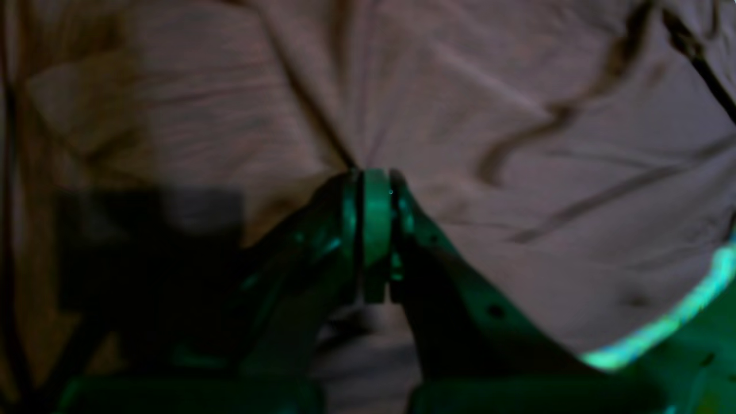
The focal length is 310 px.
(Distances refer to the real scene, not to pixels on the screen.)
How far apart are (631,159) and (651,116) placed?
1.38 inches

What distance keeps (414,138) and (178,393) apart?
129mm

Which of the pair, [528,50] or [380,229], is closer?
[380,229]

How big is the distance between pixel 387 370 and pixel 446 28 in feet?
0.54

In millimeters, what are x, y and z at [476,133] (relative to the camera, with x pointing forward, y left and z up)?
(157, -52, 39)

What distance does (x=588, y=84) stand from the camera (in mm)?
184

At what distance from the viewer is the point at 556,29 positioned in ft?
0.57

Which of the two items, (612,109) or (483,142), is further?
(612,109)

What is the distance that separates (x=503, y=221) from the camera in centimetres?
16.9

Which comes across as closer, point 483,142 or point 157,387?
point 157,387

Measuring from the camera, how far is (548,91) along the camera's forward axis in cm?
17.3

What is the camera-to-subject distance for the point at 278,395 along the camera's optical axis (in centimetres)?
4.0

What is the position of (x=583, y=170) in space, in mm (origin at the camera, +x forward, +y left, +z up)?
(186, -125, 24)

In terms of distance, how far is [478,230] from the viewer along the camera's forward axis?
0.17 meters

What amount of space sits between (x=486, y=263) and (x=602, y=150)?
0.343 ft

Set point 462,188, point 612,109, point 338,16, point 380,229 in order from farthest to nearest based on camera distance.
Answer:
point 612,109
point 462,188
point 338,16
point 380,229

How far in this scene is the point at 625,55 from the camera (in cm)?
19.3

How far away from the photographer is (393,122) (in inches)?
5.57

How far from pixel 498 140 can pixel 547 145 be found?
0.04 meters

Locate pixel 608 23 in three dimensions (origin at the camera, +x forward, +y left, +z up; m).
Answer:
(0.188, -0.142, 0.114)

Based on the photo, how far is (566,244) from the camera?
18.7cm

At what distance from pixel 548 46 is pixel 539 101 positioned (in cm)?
3.2

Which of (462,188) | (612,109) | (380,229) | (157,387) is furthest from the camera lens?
(612,109)
